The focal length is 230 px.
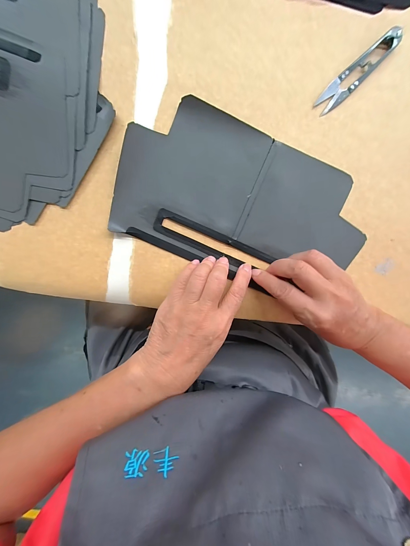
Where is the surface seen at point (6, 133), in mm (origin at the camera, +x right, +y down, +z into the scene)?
(-209, -146, 242)

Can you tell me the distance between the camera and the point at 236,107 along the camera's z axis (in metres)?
0.255

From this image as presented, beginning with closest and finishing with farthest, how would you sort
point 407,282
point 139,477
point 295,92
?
point 139,477
point 295,92
point 407,282

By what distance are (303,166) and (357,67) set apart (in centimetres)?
11.4

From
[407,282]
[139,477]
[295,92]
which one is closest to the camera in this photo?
[139,477]

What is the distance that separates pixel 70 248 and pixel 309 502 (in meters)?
0.312

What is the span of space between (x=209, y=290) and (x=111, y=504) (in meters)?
0.168

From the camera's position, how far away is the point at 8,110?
0.238m

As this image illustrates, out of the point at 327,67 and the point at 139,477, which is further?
the point at 327,67

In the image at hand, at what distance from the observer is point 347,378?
1137 millimetres

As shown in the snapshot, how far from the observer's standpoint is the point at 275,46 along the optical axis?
0.805 ft

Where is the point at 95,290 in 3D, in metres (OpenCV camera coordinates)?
(-0.136, 0.022, 0.285)

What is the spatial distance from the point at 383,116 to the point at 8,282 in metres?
0.479

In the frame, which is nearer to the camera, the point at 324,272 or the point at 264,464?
the point at 264,464

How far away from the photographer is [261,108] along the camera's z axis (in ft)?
0.838

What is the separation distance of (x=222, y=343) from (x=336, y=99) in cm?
29.2

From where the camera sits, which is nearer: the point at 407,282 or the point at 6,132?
the point at 6,132

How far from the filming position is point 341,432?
183 mm

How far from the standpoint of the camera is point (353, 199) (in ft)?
0.887

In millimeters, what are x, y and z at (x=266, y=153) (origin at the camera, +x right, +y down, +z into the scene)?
(70, -135, 261)

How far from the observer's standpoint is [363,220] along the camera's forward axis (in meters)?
0.275

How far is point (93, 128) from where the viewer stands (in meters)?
0.256

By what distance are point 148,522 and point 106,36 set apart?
0.421 meters
